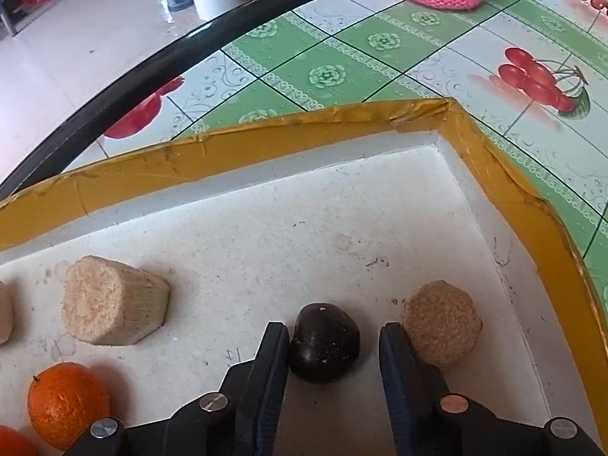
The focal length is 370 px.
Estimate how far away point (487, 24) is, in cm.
22.4
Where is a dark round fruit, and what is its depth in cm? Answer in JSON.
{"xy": [326, 342], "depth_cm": 11.2}
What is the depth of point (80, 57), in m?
1.499
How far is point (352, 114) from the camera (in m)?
0.137
